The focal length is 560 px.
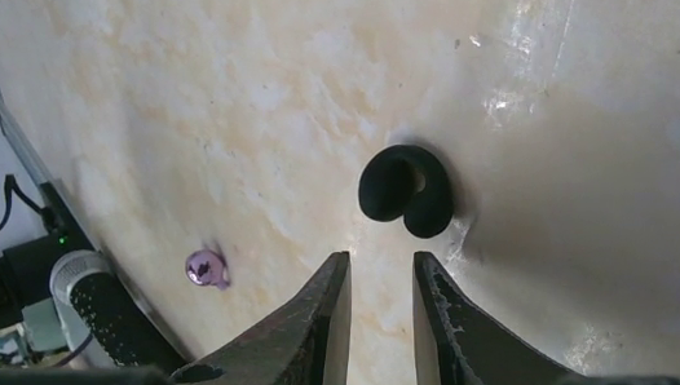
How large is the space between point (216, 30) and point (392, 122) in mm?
98

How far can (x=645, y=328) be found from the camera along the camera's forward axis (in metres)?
0.11

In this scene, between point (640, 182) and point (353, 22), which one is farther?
point (353, 22)

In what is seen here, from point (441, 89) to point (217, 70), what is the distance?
0.395ft

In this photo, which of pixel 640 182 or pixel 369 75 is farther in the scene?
pixel 369 75

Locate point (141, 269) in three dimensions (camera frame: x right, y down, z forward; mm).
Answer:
(-153, 60, 452)

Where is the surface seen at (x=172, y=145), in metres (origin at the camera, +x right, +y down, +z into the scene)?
(-0.085, -0.024, 0.298)

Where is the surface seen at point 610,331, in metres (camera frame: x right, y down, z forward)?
(0.059, 0.030, 0.117)

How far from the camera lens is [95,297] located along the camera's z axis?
0.48m

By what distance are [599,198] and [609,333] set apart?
32 mm

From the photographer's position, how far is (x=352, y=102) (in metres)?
0.16

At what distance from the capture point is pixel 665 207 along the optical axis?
98mm

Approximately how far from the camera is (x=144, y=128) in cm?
32.7

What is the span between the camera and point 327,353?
0.10 metres

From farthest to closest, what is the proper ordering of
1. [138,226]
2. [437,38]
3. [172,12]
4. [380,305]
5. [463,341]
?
[138,226] → [172,12] → [380,305] → [437,38] → [463,341]

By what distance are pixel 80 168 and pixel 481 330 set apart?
0.48 meters

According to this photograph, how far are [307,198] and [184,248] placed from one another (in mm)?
163

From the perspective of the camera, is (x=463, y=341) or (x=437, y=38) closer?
(x=463, y=341)

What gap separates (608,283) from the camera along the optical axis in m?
0.11

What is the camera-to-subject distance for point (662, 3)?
0.284 feet

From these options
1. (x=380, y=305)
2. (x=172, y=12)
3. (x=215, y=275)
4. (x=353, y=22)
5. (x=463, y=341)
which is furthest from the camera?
(x=215, y=275)

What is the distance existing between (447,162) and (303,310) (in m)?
0.06

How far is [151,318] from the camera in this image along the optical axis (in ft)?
1.59
